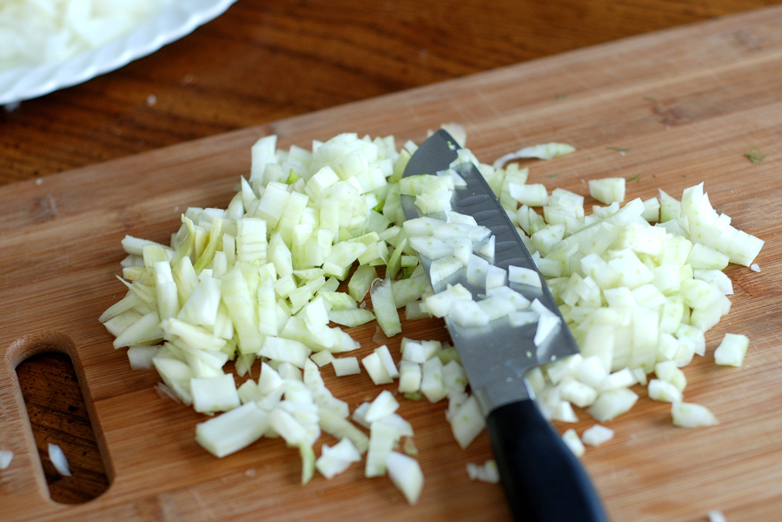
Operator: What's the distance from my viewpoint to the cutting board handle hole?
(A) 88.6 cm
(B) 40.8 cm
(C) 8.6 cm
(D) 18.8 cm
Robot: (B) 40.8 cm
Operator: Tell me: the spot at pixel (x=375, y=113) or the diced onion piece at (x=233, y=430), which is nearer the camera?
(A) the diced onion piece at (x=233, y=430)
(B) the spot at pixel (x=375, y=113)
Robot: (A) the diced onion piece at (x=233, y=430)
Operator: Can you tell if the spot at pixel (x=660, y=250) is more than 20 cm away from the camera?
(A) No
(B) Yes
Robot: (B) Yes
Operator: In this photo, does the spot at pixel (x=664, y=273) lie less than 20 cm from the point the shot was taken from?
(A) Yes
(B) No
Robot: (B) No
